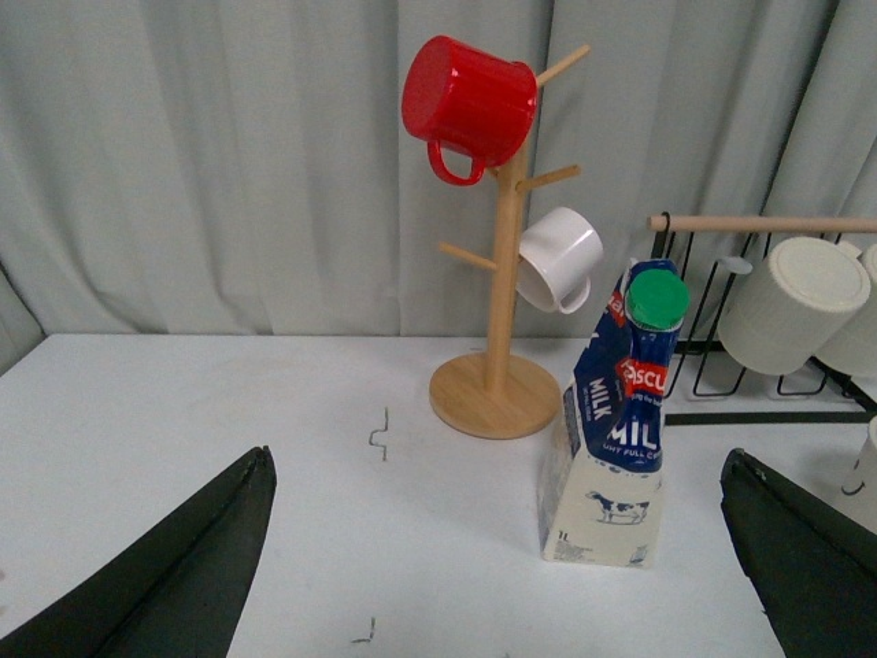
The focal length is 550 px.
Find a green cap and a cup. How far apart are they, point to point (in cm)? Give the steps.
Green cap: pixel (655, 294), depth ≈ 27.9 cm
Cup: pixel (562, 247), depth ≈ 45.7 cm
Offset in the image plane ≈ 5.4 cm
Depth offset = 45.7 − 27.9 = 17.8 cm
Straight-line distance = √(offset in the image plane² + depth offset²) = √(5.4² + 17.8²) = 18.6 cm
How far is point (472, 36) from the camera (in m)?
0.437
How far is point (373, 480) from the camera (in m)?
0.441
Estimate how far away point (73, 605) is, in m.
0.063
